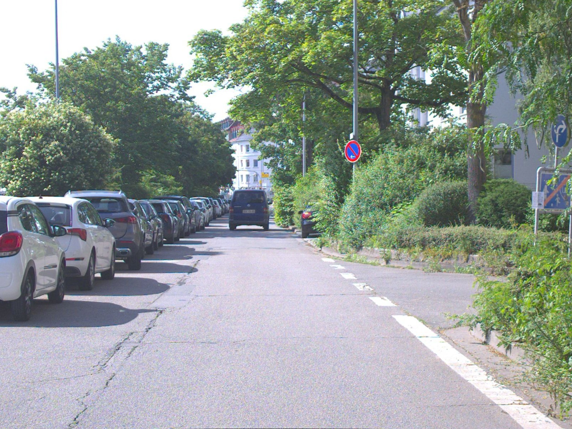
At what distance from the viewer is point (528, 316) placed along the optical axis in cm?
1138

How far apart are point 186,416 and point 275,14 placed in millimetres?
29942

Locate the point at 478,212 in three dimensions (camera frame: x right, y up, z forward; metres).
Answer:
(4.31, 0.04, 27.53)

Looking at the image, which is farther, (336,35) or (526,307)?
(336,35)

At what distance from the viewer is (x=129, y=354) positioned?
38.7 ft

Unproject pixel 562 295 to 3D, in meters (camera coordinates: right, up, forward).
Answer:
(2.40, -0.70, 10.67)

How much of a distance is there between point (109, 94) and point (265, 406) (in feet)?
140

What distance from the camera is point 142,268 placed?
24731 mm

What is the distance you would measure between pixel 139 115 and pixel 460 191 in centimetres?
2575

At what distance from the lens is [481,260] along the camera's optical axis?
2493cm

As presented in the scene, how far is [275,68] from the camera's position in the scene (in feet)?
115

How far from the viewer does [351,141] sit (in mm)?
34526

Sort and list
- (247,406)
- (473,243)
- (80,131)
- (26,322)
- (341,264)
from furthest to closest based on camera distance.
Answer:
1. (80,131)
2. (341,264)
3. (473,243)
4. (26,322)
5. (247,406)

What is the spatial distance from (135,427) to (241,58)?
2847cm

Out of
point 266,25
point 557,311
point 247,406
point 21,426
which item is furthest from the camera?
point 266,25

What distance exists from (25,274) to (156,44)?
1527 inches

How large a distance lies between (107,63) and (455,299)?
34646 mm

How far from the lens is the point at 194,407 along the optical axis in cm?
879

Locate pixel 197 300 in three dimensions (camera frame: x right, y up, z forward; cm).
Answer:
(-130, -126, 1799)

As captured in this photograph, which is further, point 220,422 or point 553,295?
point 553,295

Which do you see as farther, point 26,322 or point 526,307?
point 26,322

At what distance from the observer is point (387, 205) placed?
1216 inches

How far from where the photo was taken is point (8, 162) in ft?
112
